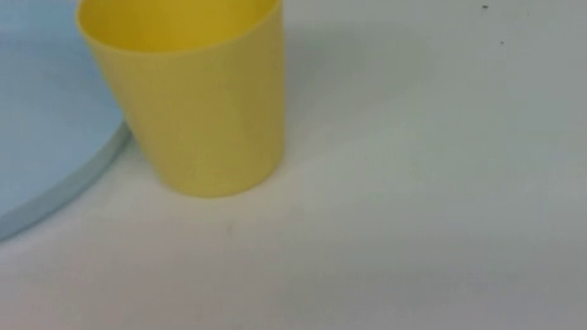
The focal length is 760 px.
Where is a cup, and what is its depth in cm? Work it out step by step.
Position in the image: (190, 78)
Edges: (123, 109), (283, 29)
Size in the image = √((283 − 123)² + (109 − 29)²) = 179 px
Real size ≈ 6.7 cm
Depth = focal length × real size / size in the image = 760 × 6.7 / 179 = 28.4 cm
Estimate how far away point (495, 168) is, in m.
0.320
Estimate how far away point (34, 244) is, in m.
0.302
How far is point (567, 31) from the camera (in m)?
0.391
